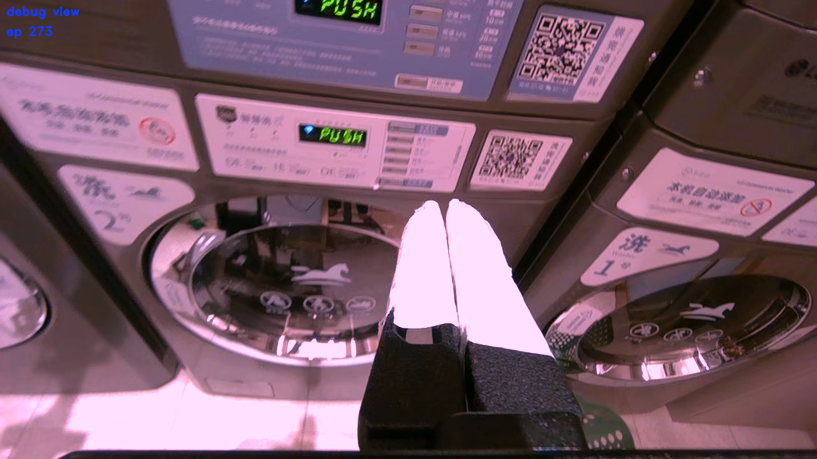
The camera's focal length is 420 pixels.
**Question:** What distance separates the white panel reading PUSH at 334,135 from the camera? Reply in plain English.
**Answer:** The white panel reading PUSH at 334,135 appears at a camera distance of 0.436 m.

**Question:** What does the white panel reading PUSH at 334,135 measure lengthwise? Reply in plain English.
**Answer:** The longest measurement of the white panel reading PUSH at 334,135 is around 0.276 m.

